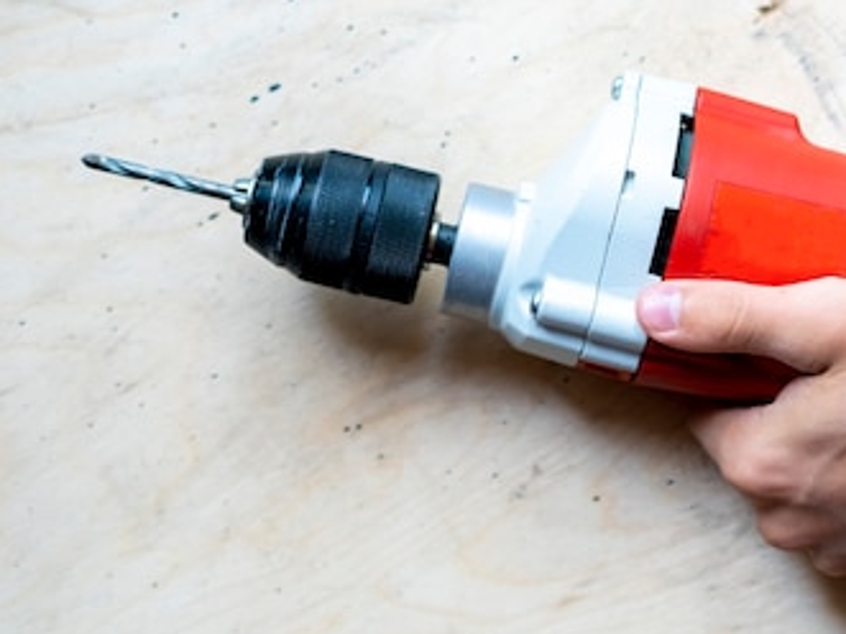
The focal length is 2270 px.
<question>Let's figure out how wide the drill bit at (172, 180) is. (in cm)</question>
<answer>0.5 cm</answer>
